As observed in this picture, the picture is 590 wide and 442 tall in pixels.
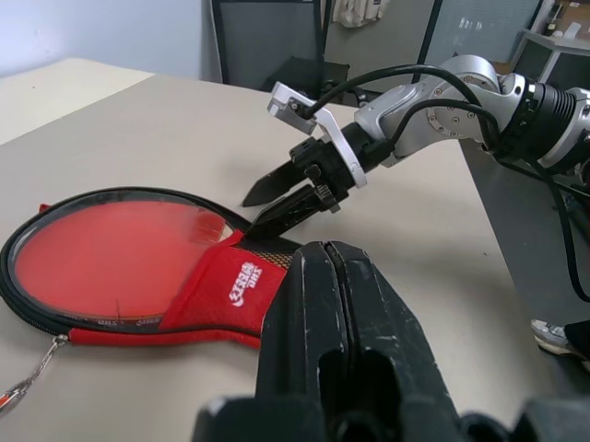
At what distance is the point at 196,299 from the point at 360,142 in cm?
17.7

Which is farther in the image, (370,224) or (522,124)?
(370,224)

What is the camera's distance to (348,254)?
0.083 m

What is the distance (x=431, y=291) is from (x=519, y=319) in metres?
0.070

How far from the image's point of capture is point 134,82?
0.698 metres

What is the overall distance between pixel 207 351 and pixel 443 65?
275 mm

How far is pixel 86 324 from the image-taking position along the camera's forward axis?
230mm

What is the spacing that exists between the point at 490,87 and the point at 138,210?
0.310 meters

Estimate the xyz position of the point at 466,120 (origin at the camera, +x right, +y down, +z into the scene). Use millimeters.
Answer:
(135, -80, 285)

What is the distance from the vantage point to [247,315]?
0.240 m

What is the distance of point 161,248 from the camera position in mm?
300

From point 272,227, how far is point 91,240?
5.82 inches

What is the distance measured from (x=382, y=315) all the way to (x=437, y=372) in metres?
0.013

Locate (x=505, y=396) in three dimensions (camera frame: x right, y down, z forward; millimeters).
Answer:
(139, 115, 238)

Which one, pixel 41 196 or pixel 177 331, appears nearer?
pixel 177 331

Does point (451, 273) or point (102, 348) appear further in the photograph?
point (451, 273)

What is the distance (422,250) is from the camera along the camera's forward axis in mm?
350

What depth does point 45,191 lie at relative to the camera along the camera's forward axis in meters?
0.377

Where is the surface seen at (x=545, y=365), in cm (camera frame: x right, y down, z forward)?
(17.8, 10.2, 25.7)

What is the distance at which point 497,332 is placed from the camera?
28.0 centimetres

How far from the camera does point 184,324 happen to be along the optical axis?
0.778 ft
